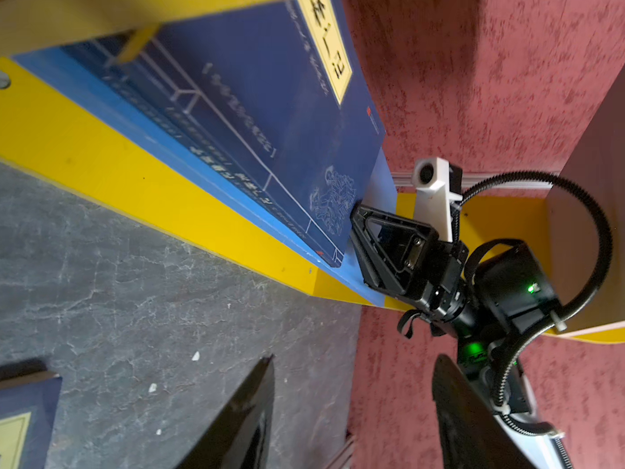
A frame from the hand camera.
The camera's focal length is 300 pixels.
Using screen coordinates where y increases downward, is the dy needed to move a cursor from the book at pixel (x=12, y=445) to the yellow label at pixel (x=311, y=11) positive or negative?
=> negative
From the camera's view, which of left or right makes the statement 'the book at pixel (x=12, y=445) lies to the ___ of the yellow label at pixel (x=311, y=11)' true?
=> left
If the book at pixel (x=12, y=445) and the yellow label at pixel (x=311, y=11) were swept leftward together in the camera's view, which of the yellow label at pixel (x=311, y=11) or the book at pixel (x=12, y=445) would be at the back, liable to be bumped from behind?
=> the yellow label
